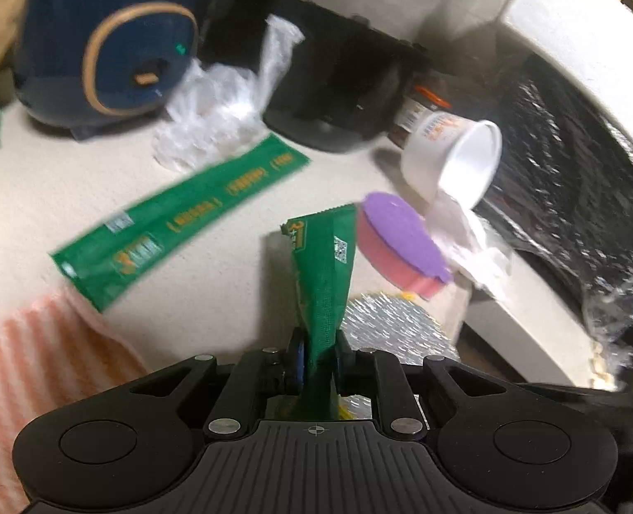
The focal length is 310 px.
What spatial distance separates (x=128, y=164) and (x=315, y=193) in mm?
186

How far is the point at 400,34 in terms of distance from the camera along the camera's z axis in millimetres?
458

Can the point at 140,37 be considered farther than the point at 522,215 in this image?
No

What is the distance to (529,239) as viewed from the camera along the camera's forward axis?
1.308 feet

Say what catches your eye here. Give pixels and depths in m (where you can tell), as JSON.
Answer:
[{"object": "black appliance", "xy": [339, 84], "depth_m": 0.299}, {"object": "purple-and-pink sponge", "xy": [401, 245], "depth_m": 0.251}, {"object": "dark blue appliance", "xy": [108, 60], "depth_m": 0.164}, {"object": "crumpled green wrapper", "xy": [324, 270]}, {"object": "striped cloth", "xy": [46, 349]}, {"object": "clear plastic bag", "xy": [223, 109]}]

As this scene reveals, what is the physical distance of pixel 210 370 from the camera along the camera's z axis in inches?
3.36

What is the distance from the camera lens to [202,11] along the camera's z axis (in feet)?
0.714

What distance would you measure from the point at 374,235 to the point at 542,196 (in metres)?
0.309

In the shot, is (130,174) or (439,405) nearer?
(439,405)

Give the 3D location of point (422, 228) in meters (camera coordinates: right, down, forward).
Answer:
(0.101, -0.027, 0.282)

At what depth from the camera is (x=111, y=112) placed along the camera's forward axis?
20.8 centimetres

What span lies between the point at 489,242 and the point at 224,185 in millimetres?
390

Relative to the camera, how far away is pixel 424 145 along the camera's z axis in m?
0.322

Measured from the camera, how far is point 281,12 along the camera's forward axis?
10.10 inches

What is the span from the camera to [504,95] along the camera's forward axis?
326 millimetres

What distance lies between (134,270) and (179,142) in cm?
13.4

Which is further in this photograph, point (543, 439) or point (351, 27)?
point (351, 27)

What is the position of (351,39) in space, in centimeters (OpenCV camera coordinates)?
(3.6, -22.7, 26.2)
